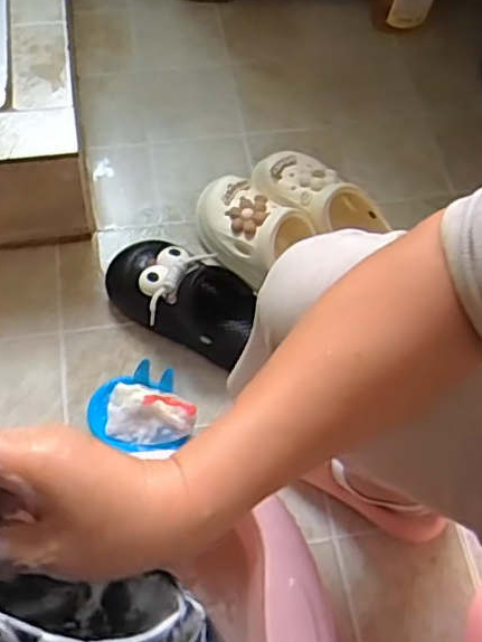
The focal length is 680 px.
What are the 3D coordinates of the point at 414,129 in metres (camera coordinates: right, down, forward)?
(0.264, -0.295, 1.032)

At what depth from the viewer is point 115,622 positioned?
327mm

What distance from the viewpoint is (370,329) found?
35.0cm

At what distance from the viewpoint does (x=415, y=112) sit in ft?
3.418

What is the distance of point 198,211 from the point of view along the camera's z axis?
956 millimetres

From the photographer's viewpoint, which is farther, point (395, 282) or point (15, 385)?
point (15, 385)

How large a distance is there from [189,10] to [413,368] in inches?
37.23

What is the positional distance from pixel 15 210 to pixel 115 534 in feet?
2.117

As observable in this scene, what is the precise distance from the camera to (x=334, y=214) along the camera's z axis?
950 millimetres

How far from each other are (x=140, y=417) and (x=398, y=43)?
0.742 meters

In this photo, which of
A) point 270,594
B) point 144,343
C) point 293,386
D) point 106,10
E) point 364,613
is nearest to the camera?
point 293,386

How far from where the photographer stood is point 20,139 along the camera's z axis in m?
0.786

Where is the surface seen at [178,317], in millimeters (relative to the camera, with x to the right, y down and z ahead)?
(-78, -7, 835)

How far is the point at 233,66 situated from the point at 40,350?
555 mm

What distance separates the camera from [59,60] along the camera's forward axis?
0.841 metres

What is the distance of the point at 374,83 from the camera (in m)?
1.086

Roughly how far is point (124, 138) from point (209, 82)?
17.3cm

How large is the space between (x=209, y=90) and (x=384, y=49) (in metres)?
0.301

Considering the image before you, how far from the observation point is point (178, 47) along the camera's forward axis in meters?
1.081

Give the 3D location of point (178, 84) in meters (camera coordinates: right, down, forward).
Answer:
(-0.101, -0.384, 1.068)

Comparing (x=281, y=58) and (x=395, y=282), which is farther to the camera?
(x=281, y=58)

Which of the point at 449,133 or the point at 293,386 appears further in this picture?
the point at 449,133

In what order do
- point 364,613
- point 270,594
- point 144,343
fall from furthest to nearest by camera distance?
point 144,343, point 364,613, point 270,594
